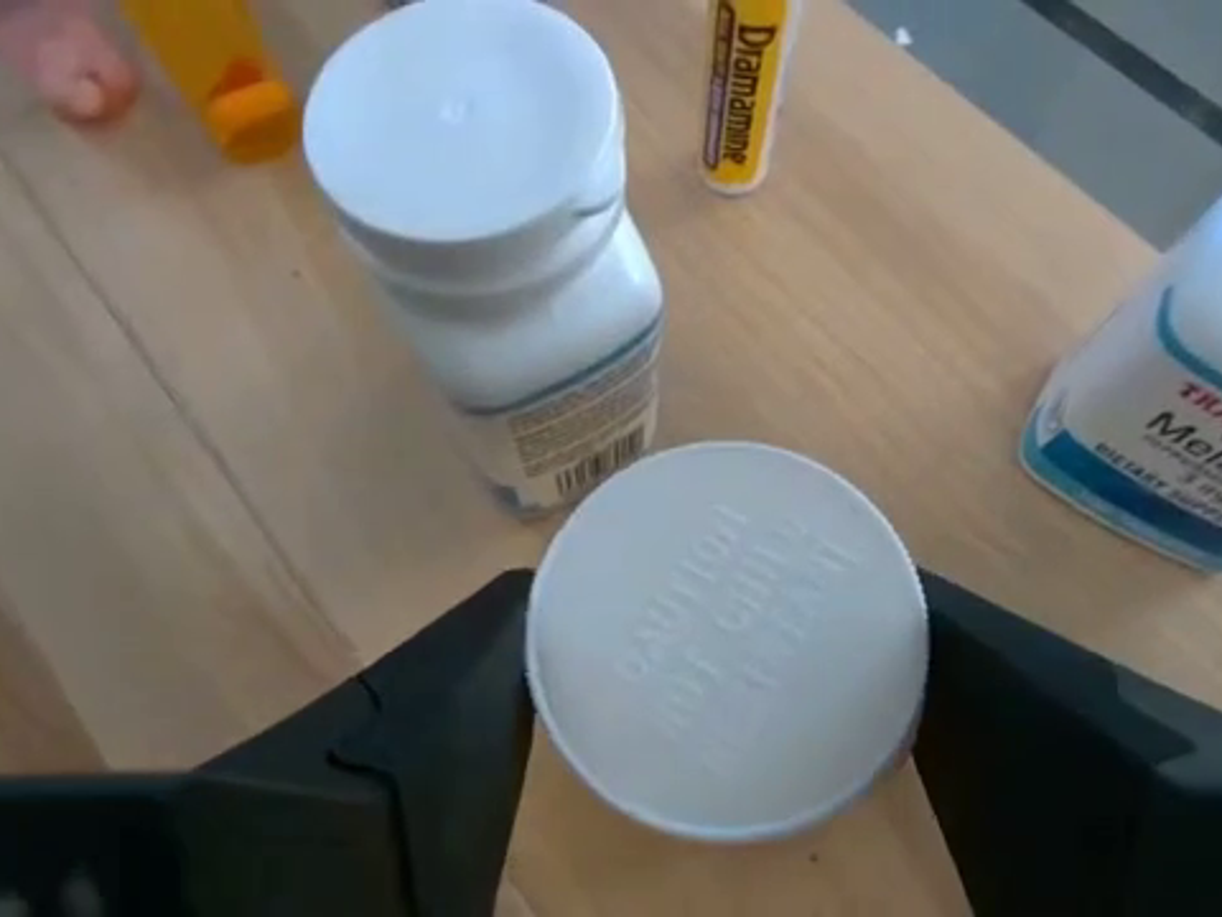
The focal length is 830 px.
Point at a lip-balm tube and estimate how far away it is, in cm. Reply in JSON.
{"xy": [744, 95], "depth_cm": 16.6}
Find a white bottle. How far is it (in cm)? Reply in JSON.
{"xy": [492, 243], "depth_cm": 9.6}
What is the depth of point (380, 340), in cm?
18.2
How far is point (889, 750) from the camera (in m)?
0.087
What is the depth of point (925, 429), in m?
0.176
